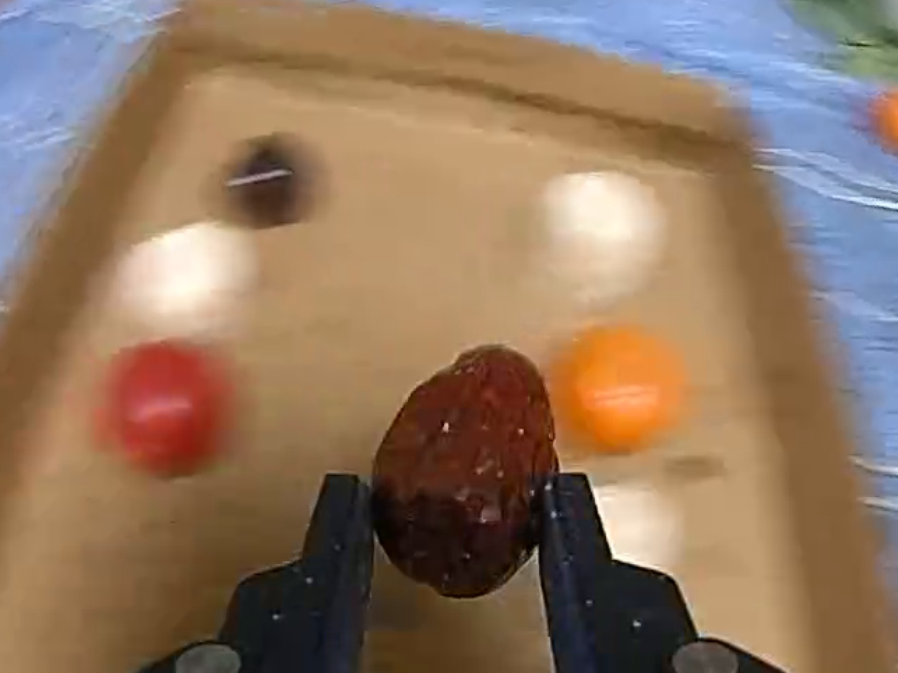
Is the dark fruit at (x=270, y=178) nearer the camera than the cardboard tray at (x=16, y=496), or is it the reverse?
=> the cardboard tray
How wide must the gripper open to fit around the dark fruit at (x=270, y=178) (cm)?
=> 2.5 cm
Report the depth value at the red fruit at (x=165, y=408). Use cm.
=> 17.7 cm
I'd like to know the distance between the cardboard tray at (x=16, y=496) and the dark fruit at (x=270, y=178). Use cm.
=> 11.4 cm
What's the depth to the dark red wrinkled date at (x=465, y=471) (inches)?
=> 4.8 in
